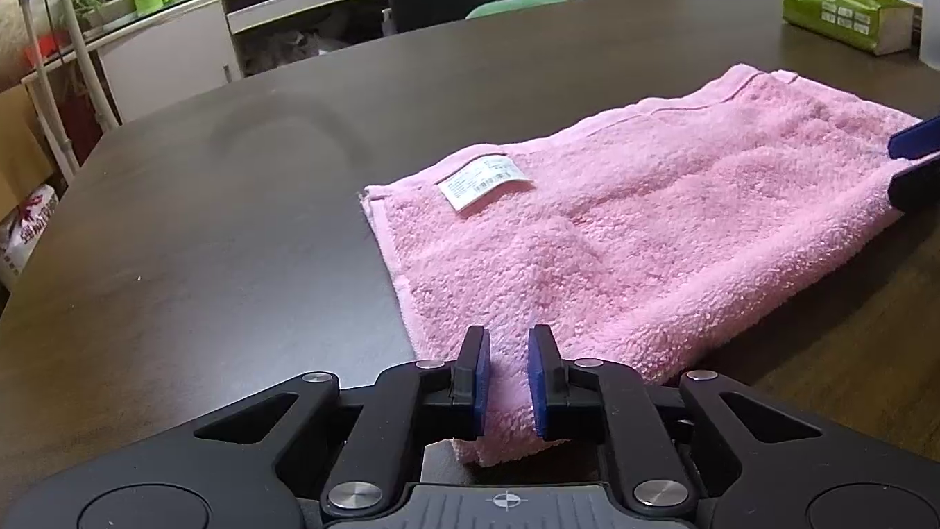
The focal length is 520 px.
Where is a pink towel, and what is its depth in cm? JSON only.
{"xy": [637, 229], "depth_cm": 21.9}
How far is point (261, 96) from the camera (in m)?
0.466
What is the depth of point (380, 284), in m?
0.219
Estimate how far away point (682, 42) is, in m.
0.470
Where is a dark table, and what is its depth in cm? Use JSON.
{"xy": [220, 250], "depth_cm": 25.3}
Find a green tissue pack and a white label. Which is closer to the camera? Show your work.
Green tissue pack: pixel (845, 7), depth ≈ 44.8 cm
White label: pixel (485, 182), depth ≈ 25.0 cm
Comparison: 25.0 < 44.8
Closer to the camera: white label
